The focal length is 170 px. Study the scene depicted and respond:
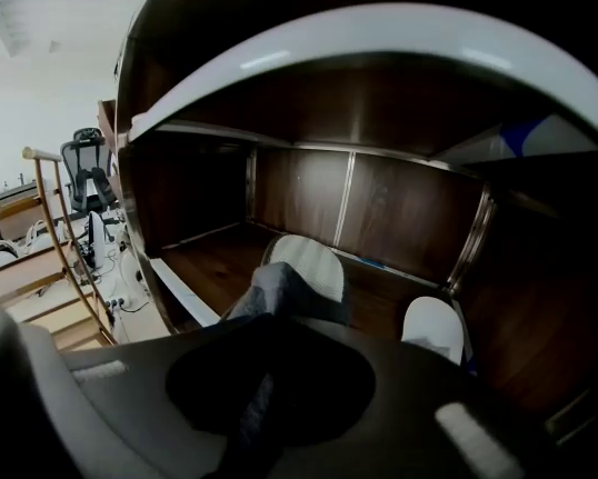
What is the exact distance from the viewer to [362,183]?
1.378 feet

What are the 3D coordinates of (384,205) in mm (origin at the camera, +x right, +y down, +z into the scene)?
(221, -87, 412)

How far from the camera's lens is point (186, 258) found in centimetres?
35.7

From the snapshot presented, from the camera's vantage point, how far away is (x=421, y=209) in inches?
14.57

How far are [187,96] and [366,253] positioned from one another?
0.502 metres

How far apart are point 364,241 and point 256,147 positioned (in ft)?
1.592

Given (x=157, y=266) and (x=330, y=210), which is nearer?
(x=157, y=266)

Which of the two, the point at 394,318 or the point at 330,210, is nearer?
the point at 394,318

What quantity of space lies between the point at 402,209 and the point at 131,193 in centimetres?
65.2

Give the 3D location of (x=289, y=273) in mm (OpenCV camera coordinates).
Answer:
(-7, 26, 126)

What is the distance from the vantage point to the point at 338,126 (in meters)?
0.214

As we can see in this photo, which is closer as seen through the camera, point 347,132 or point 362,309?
point 347,132

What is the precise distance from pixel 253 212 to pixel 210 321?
1.584 ft

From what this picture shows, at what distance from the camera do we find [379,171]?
38.9 cm

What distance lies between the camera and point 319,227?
0.522 metres

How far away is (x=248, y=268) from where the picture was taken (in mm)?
371

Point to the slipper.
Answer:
(301,266)

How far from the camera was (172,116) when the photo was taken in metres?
0.112
